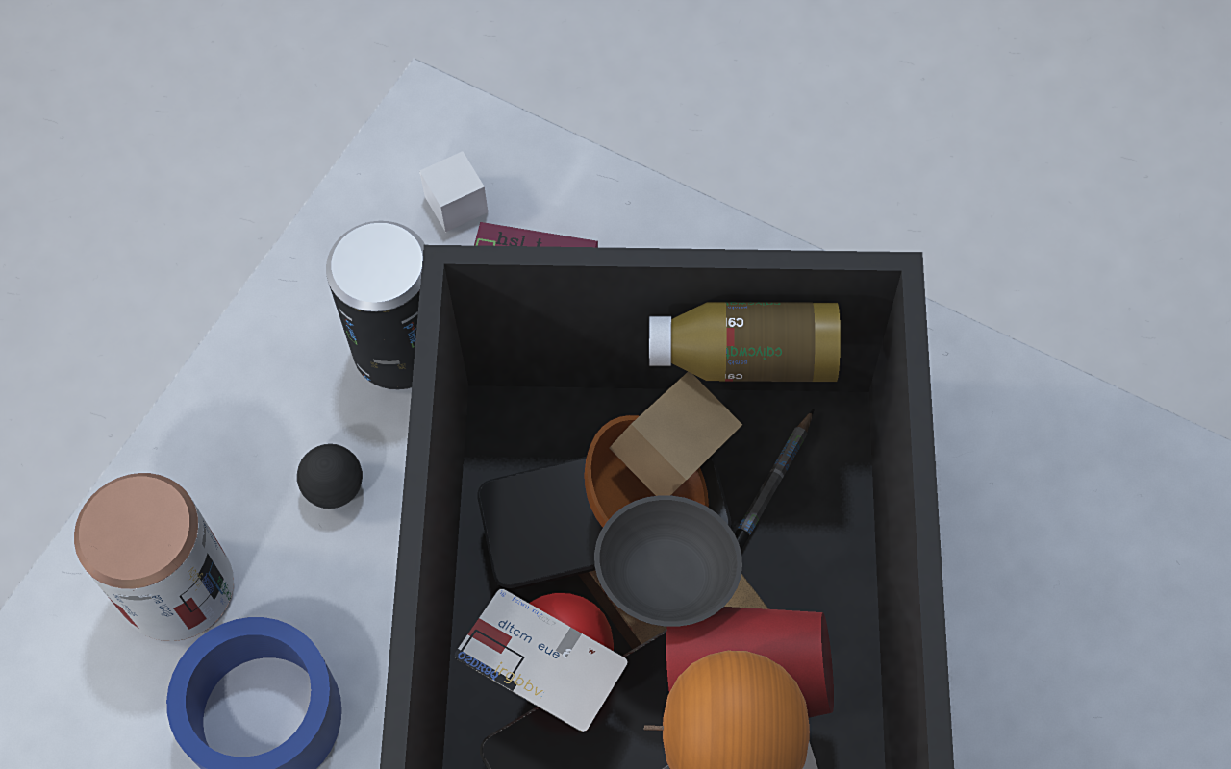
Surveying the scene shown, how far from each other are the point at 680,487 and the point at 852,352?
0.148m

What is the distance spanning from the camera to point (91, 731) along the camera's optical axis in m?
1.094

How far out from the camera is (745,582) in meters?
1.088

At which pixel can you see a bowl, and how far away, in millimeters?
[667,560], 1015 millimeters

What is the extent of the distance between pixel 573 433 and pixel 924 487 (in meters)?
0.286

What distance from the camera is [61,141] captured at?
88.90 inches

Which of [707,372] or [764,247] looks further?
[764,247]

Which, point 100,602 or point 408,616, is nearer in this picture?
point 408,616

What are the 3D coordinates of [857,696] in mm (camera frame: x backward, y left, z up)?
(-1095, -152, -196)

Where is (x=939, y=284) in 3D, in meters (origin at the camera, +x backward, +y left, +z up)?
(-2.149, -0.400, 0.124)

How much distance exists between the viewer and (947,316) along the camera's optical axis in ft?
3.989

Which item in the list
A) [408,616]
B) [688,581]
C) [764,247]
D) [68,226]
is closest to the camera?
[408,616]

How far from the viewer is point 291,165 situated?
7.340 feet

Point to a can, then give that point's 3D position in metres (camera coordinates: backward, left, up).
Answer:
[379,298], at (-1.089, 0.148, 0.054)

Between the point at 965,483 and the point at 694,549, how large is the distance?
0.775 ft

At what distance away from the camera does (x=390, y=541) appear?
1.148m

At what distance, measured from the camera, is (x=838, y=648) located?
1109mm

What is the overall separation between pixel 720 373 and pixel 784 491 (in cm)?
13.9

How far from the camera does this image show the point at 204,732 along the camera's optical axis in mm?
1093
